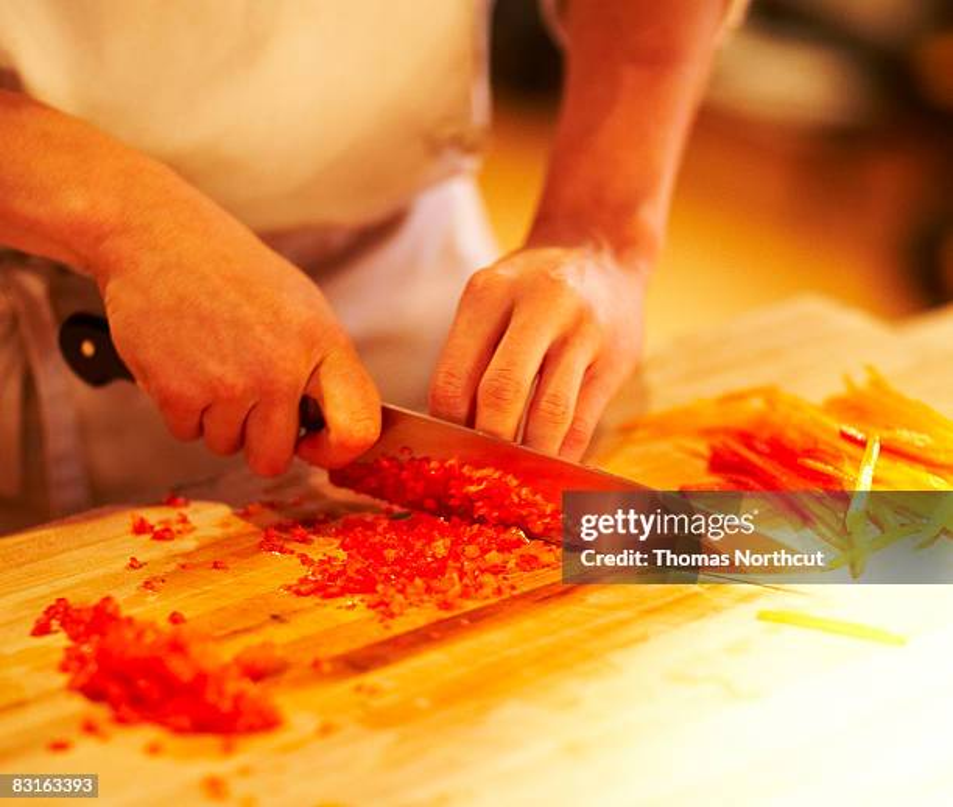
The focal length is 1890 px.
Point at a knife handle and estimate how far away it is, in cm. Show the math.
Pixel: (109, 366)
Opposite edges: (59, 338), (324, 422)
Size in pixels = √((324 − 59)² + (422 − 338)²) = 278 px
Real size ≈ 12.3 cm
Depth = focal length × real size ÷ size in pixels = 1890 × 12.3 ÷ 278 = 83.6 cm
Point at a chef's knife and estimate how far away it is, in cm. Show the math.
Pixel: (396, 421)
Opposite edges: (59, 341), (639, 486)
Size in pixels = √((639 − 59)² + (486 − 341)²) = 598 px
Real size ≈ 25.3 cm
Depth = focal length × real size ÷ size in pixels = 1890 × 25.3 ÷ 598 = 80.0 cm
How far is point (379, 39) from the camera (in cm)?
89.7
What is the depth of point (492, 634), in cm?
74.5
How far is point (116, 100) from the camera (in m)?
0.846
